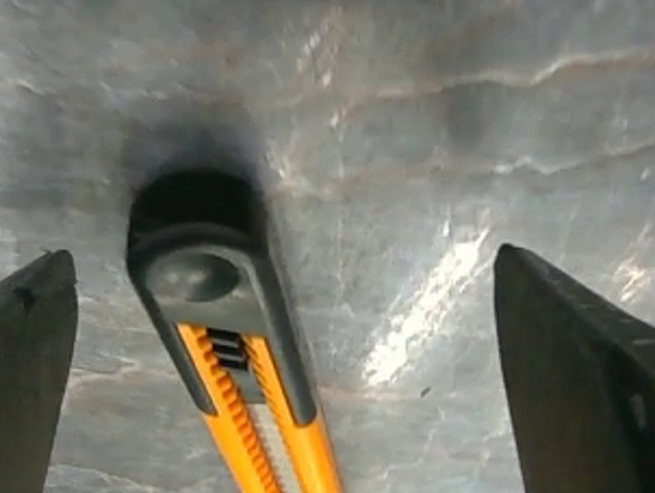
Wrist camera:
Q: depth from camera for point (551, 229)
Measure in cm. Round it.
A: about 17 centimetres
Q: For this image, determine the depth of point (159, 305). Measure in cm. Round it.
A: about 15 centimetres
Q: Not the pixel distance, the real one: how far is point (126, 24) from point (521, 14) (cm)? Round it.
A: about 6 centimetres
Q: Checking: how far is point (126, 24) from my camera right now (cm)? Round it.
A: about 13 centimetres
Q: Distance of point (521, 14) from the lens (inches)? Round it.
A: about 5 inches
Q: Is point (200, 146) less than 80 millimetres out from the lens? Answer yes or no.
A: no
